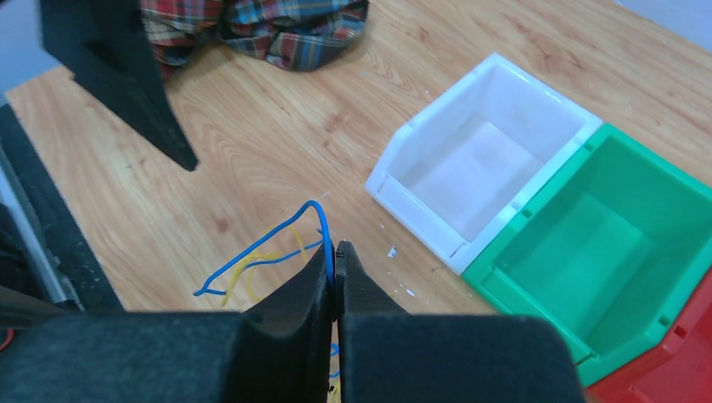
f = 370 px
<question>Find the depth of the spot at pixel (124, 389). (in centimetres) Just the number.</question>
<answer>3.0</answer>
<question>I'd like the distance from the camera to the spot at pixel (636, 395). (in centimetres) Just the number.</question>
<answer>26.0</answer>
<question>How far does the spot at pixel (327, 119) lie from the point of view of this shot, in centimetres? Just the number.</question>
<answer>43.6</answer>
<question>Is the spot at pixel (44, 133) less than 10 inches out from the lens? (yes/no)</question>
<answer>No.</answer>
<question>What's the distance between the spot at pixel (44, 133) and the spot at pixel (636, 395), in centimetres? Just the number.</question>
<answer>63.6</answer>
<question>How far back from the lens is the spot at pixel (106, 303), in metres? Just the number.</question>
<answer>0.362</answer>
